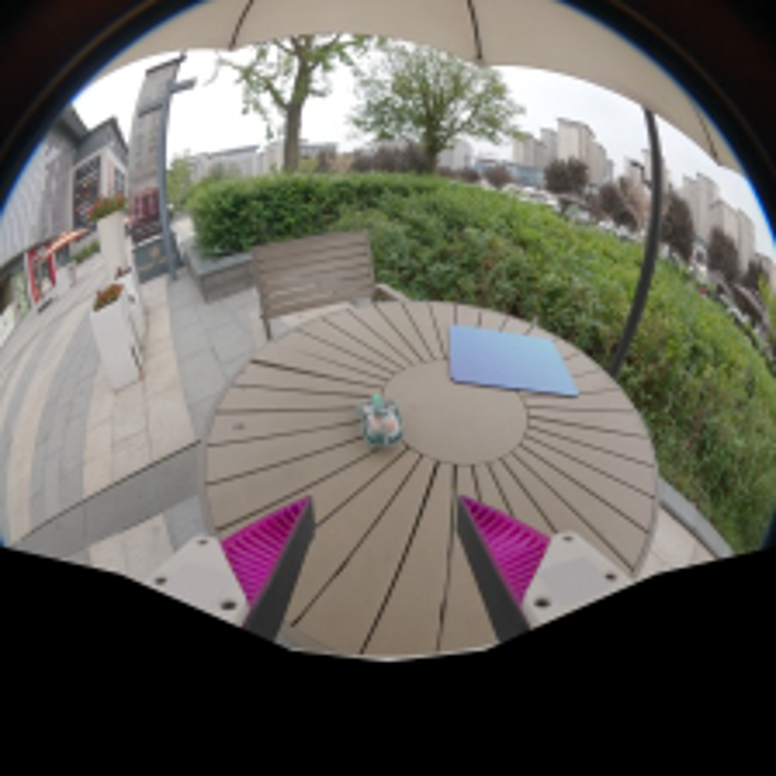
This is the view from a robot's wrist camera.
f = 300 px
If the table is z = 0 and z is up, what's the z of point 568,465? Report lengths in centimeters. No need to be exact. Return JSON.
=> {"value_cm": 0}
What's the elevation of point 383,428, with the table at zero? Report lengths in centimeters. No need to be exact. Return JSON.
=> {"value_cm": 2}
